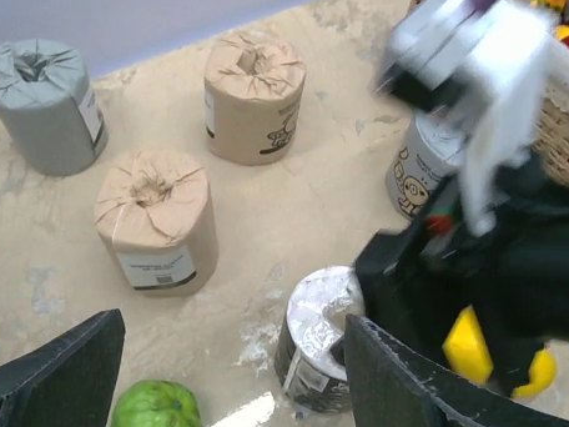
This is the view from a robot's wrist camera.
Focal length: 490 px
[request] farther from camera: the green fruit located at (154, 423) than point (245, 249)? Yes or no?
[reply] No
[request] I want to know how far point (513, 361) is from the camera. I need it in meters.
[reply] In this image, the depth of point (513, 361) is roughly 0.197 m.
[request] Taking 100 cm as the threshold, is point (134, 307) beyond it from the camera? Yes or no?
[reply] No
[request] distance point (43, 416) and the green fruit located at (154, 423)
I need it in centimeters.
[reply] From point (43, 416) to the green fruit located at (154, 423) it is 29.6 cm.
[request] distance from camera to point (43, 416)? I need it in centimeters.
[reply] Point (43, 416) appears at a camera distance of 8.8 cm.
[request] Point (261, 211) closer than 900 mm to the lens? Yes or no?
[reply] Yes
